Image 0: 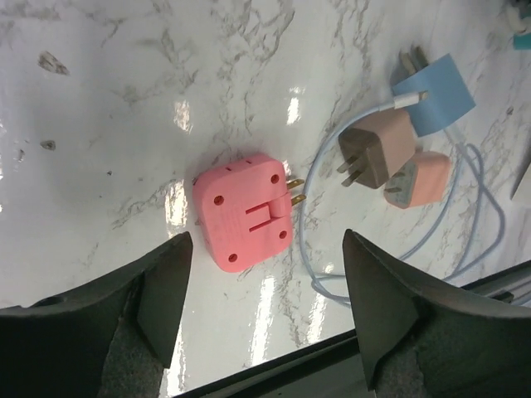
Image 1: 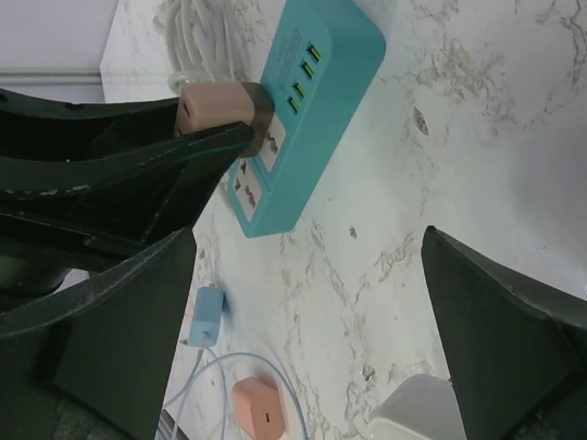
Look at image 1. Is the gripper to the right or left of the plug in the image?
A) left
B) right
B) right
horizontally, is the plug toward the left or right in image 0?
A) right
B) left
A) right
